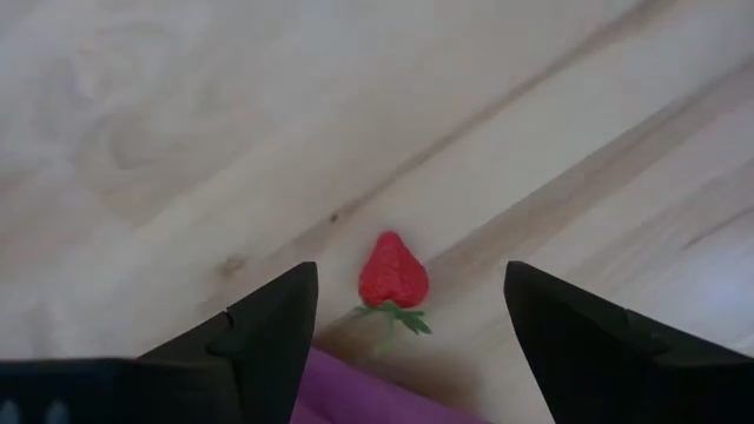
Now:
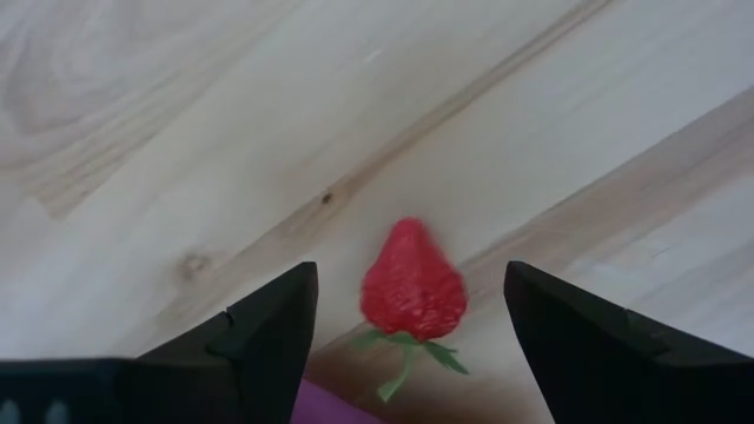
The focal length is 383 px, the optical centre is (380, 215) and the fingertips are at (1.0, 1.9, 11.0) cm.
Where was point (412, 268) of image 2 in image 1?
[392, 263]
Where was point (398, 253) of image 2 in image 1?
[383, 254]
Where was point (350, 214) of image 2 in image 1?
[349, 229]
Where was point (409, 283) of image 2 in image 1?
[391, 273]
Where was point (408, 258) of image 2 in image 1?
[390, 257]
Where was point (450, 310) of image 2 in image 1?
[419, 289]
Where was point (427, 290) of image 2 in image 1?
[403, 277]
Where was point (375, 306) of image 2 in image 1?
[368, 288]
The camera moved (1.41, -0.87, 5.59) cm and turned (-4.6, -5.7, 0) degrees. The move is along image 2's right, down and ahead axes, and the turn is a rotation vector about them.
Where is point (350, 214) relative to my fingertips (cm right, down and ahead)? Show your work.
Same point in image 1: (349, 229)
Lens distortion: small
Corrected for the turn = (349, 229) rotated by (4.6, 5.7, 0) degrees = (387, 198)
Shift in x = 387 − 350 = 37 px
Pixels from centre = 387 − 380 = 7 px
Depth = (focal length × move right − pixels from centre × move ahead) / shift = (383 × 1.41 − 7 × 5.59) / 37 = (540.03 − 39.13) / 37 = 500.9 / 37 = 13.5 cm
Right of the camera = (x − centre x) × depth / focal length = (350 − 380) × 13.5 / 383 = -1.1 cm
Down from the camera = (y − centre y) × depth / focal length = (214 − 215) × 13.5 / 383 = 0.0 cm
Offset = (right, down, depth) − fingertips = (-1.1, 0.0, 13.5) − (1.0, 1.9, 11.0) = (-2.1, -1.9, 2.5) cm
Is that point where the fingertips would close? no
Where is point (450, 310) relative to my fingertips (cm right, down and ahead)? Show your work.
Same point in image 1: (419, 289)
Lens distortion: small
Corrected for the turn = (419, 289) rotated by (4.6, 5.7, 0) degrees = (457, 258)
Shift in y = 258 − 310 = -52 px
Pixels from centre = 258 − 215 = 43 px
Depth = (focal length × move down − pixels from centre × move ahead) / shift = (383 × (-0.87) − 43 × 5.59) / (-52) = (-333.21 − 240.37) / (-52) = -573.58 / (-52) = 11.0 cm
Right of the camera = (x − centre x) × depth / focal length = (450 − 380) × 11.0 / 383 = 2.0 cm
Down from the camera = (y − centre y) × depth / focal length = (310 − 215) × 11.0 / 383 = 2.7 cm
Offset = (right, down, depth) − fingertips = (2.0, 2.7, 11.0) − (1.0, 1.9, 11.0) = (1.0, 0.8, 0.0) cm
Is that point where the fingertips would close? yes
